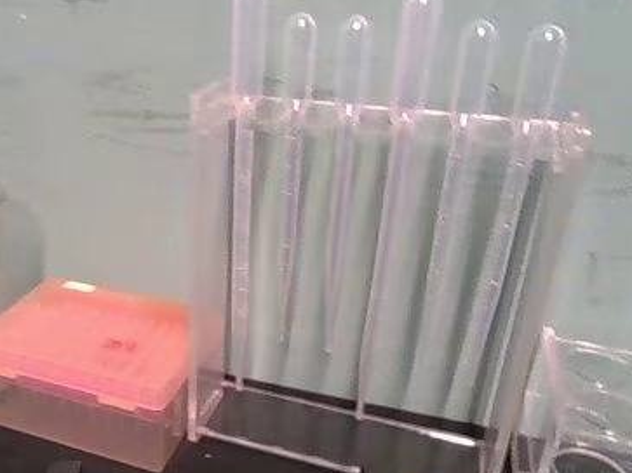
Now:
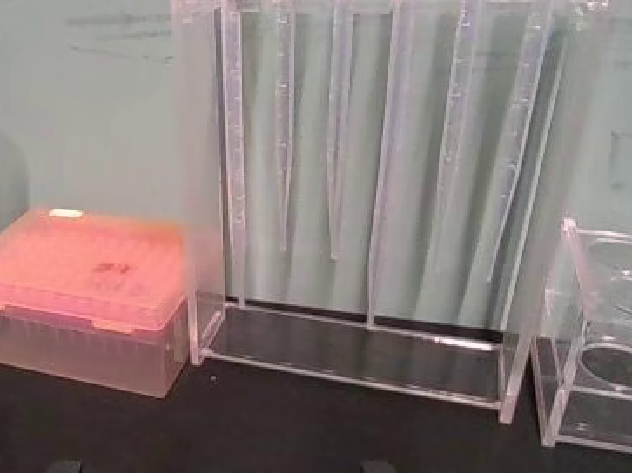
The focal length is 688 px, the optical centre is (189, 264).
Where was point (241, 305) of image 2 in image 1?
[238, 385]
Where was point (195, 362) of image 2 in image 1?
[192, 439]
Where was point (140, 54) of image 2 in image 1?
[158, 147]
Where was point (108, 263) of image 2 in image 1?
[116, 340]
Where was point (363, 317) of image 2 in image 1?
[353, 404]
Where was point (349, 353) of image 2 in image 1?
[338, 440]
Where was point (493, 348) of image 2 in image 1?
[475, 444]
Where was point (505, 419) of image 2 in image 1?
out of view
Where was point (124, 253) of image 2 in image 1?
[131, 330]
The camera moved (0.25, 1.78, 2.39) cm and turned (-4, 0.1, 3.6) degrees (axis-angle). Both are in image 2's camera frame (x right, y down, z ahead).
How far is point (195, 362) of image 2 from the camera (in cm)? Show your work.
Match in image 1: (192, 439)
Lens distortion: small
Without the rotation = (192, 439) rotated by (4, -0.1, -3.6) degrees = (200, 388)
Disparity in y = 388 - 362 = 26 px
Pixels from centre = 388 - 264 = 124 px
Depth = (focal length * move down - pixels from centre * move ahead) / disparity = (688 * 1.78 - 124 * 2.39) / 26 = (1224.64 - 296.36) / 26 = 928.28 / 26 = 35.7 cm
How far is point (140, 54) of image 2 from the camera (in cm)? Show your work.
Match in image 1: (158, 147)
Lens distortion: small
Without the rotation = (158, 147) rotated by (4, -0.1, -3.6) degrees = (147, 99)
Disparity in y = 99 - 54 = 45 px
Pixels from centre = 99 - 264 = -165 px
Depth = (focal length * move down - pixels from centre * move ahead) / disparity = (688 * 1.78 - (-165) * 2.39) / 45 = (1224.64 - (-394.35)) / 45 = 1618.99 / 45 = 36.0 cm
